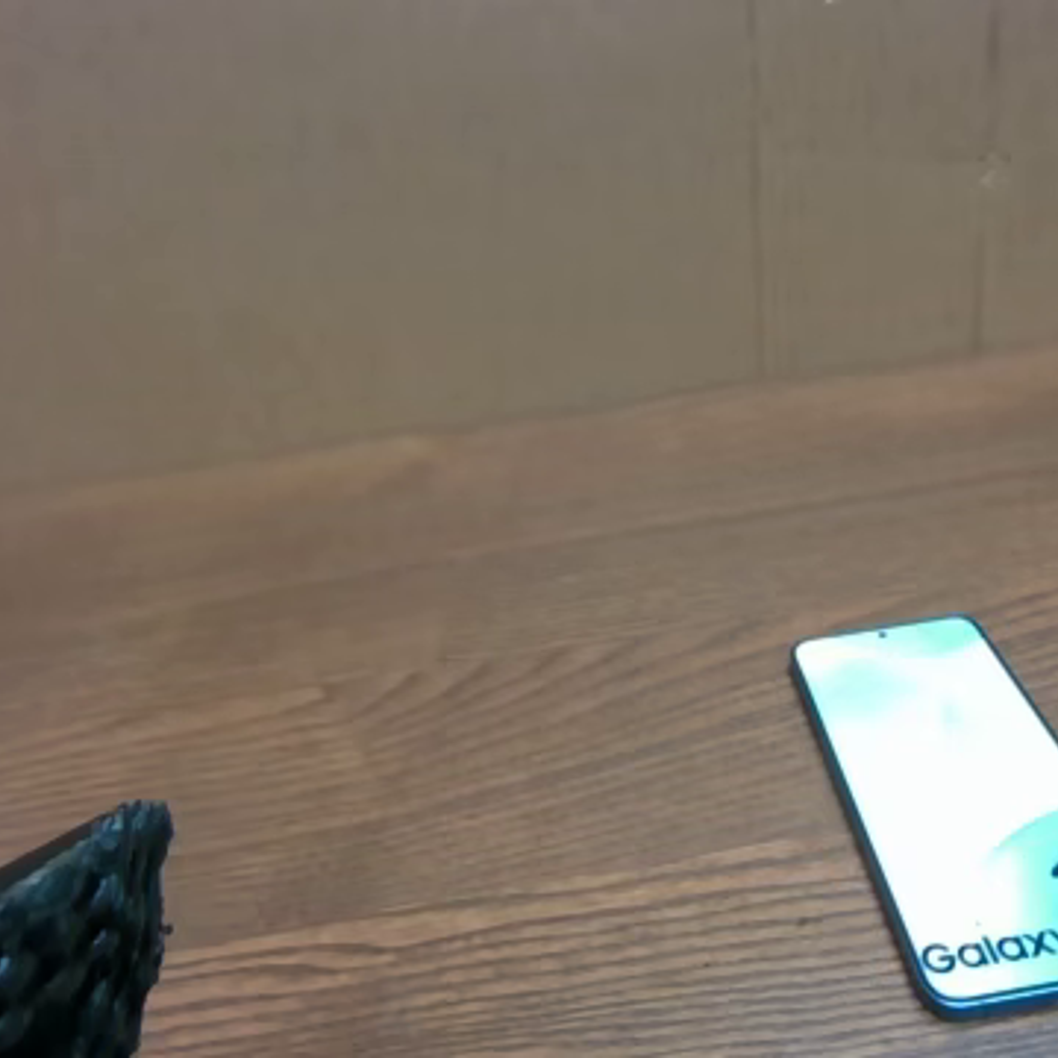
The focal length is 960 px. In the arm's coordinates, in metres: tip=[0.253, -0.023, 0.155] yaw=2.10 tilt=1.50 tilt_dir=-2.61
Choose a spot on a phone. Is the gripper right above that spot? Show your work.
Phone: pixel (965, 792)
Where the gripper would land: below the picture
Error right in the picture: about 0.091 m
Error up in the picture: about 0.156 m
Picture right, in the arm's axes = (cos(yaw), sin(yaw)) = (cos(2.10), sin(2.10)) = (-0.505, 0.863)
Picture up, in the arm's axes = (-sin(yaw), cos(yaw)) = (-0.863, -0.505)
Move = error right * picture right + error up * picture up = 0.091 * (-0.505, 0.863) + 0.156 * (-0.863, -0.505) = (-0.181, 0.000) m
Goal = tip + move = (0.253, -0.023) + (-0.181, 0.000) = (0.072, -0.023) m
Length of the move = sqrt((-0.181)^2 + 0.000^2) = 0.181 m
Lined up (within 0.02 m)? 0.181 >= 0.02, so no
